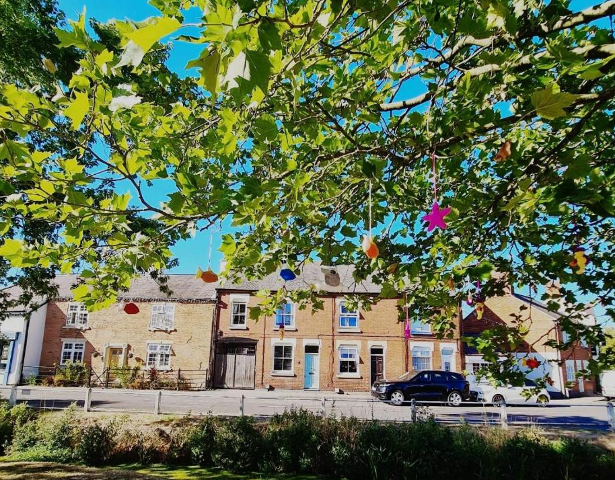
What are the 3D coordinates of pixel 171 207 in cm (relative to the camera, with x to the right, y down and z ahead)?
(-85, -20, 252)

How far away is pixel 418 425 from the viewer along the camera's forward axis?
9.81 meters

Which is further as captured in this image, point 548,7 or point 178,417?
point 178,417

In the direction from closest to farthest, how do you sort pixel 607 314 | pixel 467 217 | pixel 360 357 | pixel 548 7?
pixel 548 7, pixel 467 217, pixel 607 314, pixel 360 357

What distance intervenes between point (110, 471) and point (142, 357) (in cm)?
1710

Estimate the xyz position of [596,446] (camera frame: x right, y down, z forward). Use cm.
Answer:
(667, 478, 942)

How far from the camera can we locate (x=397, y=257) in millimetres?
5115

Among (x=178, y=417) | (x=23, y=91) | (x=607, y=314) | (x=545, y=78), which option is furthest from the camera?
(x=178, y=417)

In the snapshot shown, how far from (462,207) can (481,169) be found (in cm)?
238

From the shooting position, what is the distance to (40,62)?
870 cm

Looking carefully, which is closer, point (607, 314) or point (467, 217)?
point (467, 217)

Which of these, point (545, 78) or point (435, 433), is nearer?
point (545, 78)

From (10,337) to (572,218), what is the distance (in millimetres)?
28600

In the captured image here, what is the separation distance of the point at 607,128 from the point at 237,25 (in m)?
3.52

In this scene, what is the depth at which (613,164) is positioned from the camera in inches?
149

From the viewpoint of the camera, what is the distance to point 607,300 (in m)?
5.15

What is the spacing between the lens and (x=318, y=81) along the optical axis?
4309 millimetres

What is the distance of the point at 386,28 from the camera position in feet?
11.5

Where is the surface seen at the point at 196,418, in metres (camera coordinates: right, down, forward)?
(-3.00, 4.84, 10.88)

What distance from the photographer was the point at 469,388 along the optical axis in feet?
66.4

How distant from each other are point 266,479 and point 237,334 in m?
16.7

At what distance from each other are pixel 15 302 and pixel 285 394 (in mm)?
14324

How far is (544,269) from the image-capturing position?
4.82 meters
